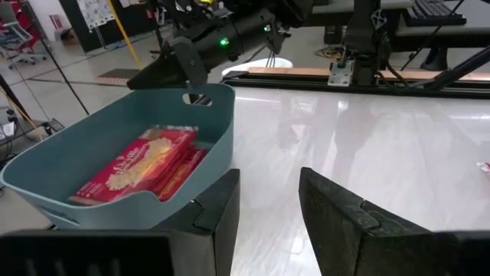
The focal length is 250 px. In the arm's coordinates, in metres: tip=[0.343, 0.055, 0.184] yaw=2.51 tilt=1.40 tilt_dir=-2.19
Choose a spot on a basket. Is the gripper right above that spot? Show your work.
Basket: pixel (208, 159)
Where the gripper would land: below the image
Gap right in the image ≈ -0.069 m
Gap up in the image ≈ 0.181 m
Image right, in the arm's axes = (cos(yaw), sin(yaw)) = (cos(2.51), sin(2.51)) = (-0.807, 0.590)
Image up, in the arm's axes = (-sin(yaw), cos(yaw)) = (-0.590, -0.807)
Move = gap right × image right + gap up × image up = -0.069 × (-0.807, 0.590) + 0.181 × (-0.590, -0.807) = (-0.051, -0.187) m
Goal = tip + move = (0.343, 0.055) + (-0.051, -0.187) = (0.292, -0.132) m
Distance to move = √((-0.051)² + (-0.187)²) = 0.194 m
Lined up (within 0.02 m)? 0.194 ≥ 0.02, so no
